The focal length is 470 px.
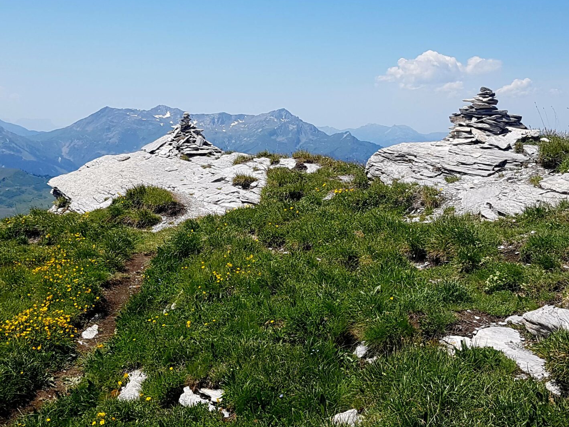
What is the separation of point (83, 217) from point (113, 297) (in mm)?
6959

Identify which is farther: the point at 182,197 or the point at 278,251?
the point at 182,197

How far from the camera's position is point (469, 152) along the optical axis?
58.4 feet

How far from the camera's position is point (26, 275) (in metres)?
12.4

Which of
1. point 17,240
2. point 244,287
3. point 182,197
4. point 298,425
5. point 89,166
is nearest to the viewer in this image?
point 298,425

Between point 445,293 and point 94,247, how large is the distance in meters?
10.3

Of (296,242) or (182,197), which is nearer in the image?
(296,242)

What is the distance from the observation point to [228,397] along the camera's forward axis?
23.3ft

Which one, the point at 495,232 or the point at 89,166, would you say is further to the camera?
the point at 89,166

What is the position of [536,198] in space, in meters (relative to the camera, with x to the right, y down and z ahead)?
(7.38, -0.44, 13.19)

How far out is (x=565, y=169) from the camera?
48.5 ft

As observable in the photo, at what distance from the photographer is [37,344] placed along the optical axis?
954cm

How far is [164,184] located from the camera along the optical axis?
852 inches

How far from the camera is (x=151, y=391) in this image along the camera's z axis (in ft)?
25.3

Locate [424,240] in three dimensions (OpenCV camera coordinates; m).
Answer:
(3.38, 0.66, 11.12)

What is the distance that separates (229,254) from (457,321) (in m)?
6.23

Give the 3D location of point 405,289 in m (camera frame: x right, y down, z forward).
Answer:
(2.31, 1.43, 8.80)

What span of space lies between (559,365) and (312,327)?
387cm

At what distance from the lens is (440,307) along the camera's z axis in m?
7.91

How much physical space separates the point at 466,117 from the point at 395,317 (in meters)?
15.8

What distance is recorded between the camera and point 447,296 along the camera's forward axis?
8489 mm

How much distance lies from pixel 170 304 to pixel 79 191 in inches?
549

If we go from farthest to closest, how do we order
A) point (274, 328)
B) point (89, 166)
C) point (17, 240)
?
point (89, 166), point (17, 240), point (274, 328)
